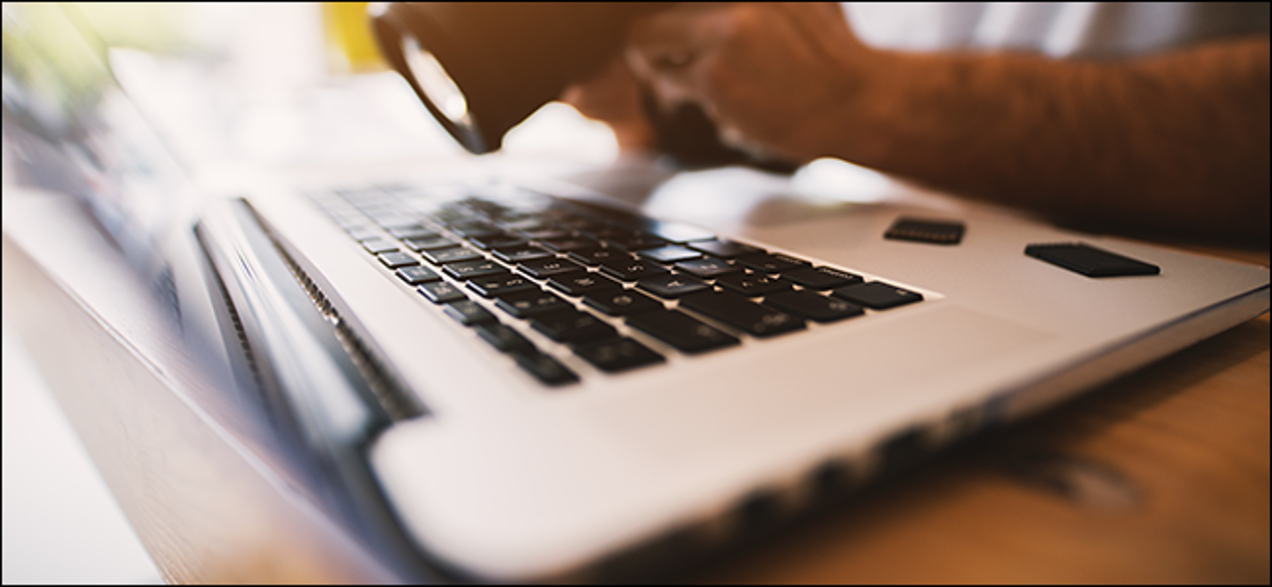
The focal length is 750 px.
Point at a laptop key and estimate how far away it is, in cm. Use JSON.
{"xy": [742, 314], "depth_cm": 18.4}
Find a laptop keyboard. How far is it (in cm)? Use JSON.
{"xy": [590, 274], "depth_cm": 22.3}
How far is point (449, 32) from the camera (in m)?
0.314
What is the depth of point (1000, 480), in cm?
15.3
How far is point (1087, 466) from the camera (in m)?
0.155
